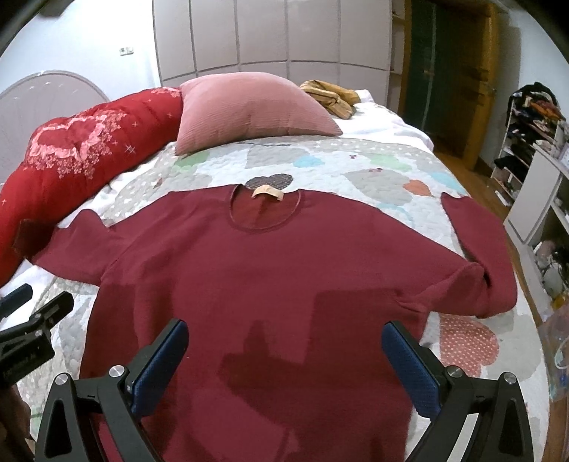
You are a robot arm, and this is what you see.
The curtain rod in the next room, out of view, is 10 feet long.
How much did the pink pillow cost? Can't tell from the photo.
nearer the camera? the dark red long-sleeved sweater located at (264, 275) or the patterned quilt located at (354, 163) The dark red long-sleeved sweater.
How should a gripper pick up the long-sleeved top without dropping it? Pinch a fold firmly, then lift slowly.
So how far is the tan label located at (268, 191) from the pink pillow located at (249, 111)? 27.0cm.
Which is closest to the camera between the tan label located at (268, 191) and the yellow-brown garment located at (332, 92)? The tan label.
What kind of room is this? A bedroom.
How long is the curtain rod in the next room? The curtain rod is 10 feet long.
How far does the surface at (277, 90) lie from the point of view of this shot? 51.0cm.
